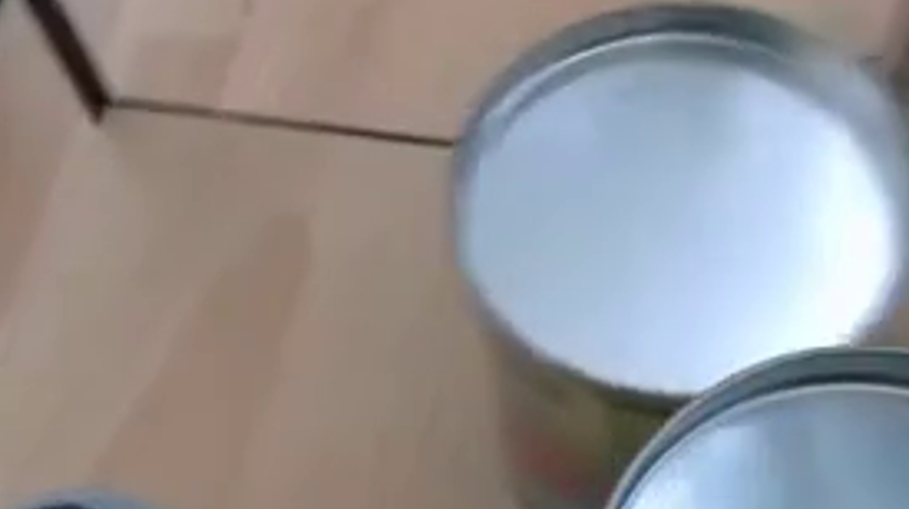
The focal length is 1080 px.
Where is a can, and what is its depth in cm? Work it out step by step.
Position in the image: (689, 186)
Opposite edges: (490, 335), (873, 75)
Size in the image = √((873 - 490)² + (335 - 75)²) = 463 px
True size ≈ 7.1 cm
Distance from the camera = focal length · true size / size in the image = 1080 · 7.1 / 463 = 16.6 cm
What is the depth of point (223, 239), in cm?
27.5
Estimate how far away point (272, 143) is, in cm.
28.5
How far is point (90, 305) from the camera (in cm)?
27.0
